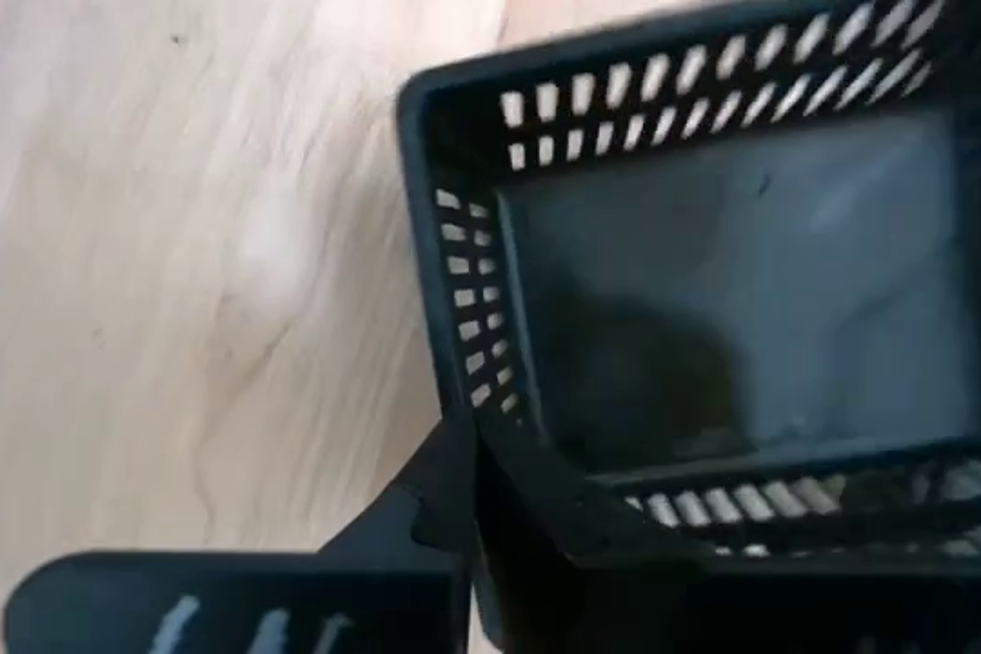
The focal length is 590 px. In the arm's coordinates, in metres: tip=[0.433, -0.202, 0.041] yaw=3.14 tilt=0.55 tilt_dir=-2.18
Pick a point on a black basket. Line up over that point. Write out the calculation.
Black basket: at (707, 171)
Spot straight below the gripper: (400, 417)
Error right in the picture ≈ 0.077 m
Error up in the picture ≈ 0.063 m
Picture right, in the arm's axes = (cos(yaw), sin(yaw)) = (cos(3.14), sin(3.14)) = (-1.000, 0.002)
Picture up, in the arm's axes = (-sin(yaw), cos(yaw)) = (-0.002, -1.000)
Move = error right · picture right + error up · picture up = 0.077 · (-1.000, 0.002) + 0.063 · (-0.002, -1.000) = (-0.077, -0.063) m
Target = tip + move = (0.433, -0.202) + (-0.077, -0.063) = (0.356, -0.265) m
Distance to move = √((-0.077)² + (-0.063)²) = 0.099 m
Lined up before the move (within 0.02 m)? 0.099 ≥ 0.02, so no
